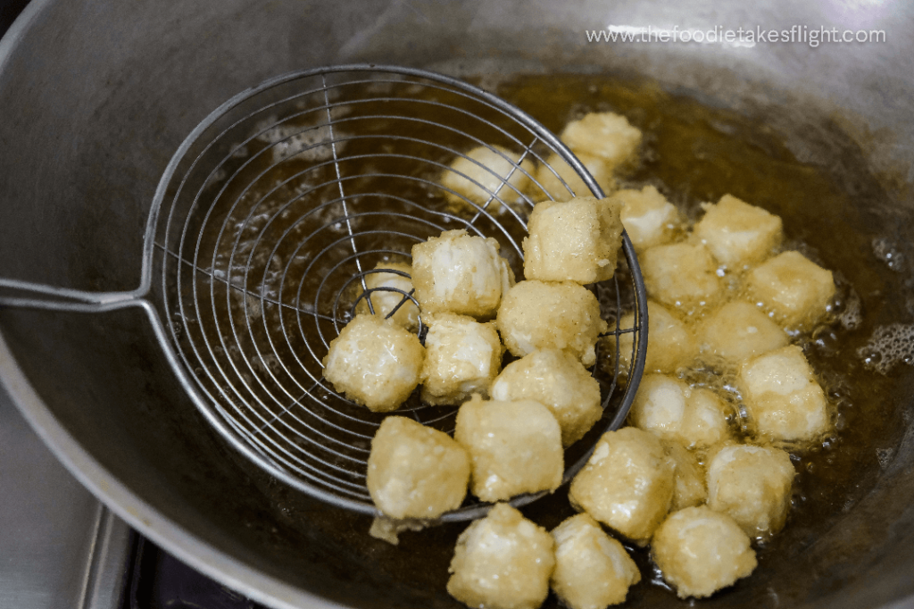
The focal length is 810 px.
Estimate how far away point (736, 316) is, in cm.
25.3
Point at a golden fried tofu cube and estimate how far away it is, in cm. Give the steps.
Pixel: (626, 484)
Opposite edges: (621, 534), (632, 427)
Span in the image = sqrt((632 - 621)^2 + (534 - 427)^2) = 108 px
Physical span ≈ 2.8 cm
Distance = focal length * physical span / span in the image = 810 * 2.8 / 108 = 21.0 cm
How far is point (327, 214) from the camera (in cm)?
27.1
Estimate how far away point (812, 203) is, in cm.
28.7
